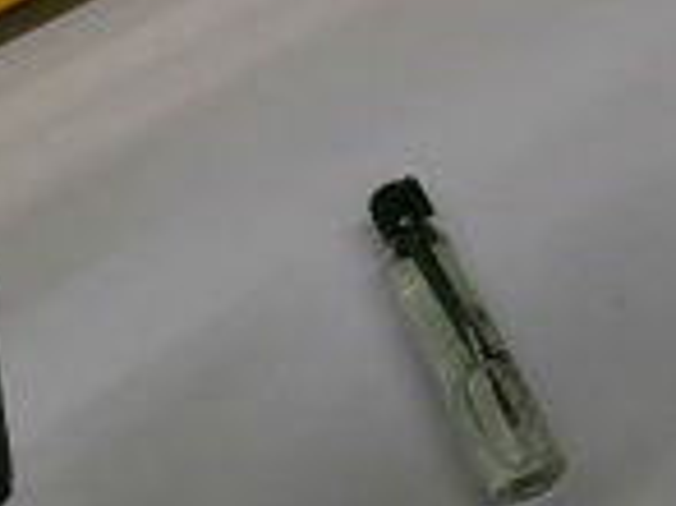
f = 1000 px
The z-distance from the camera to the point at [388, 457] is 133mm.
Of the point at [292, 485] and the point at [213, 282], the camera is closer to the point at [292, 485].
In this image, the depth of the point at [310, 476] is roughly 133mm.
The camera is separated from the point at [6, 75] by 191mm.
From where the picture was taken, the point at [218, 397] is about 143mm away.
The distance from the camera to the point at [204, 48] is 189mm.
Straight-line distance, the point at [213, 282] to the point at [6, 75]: 67mm.
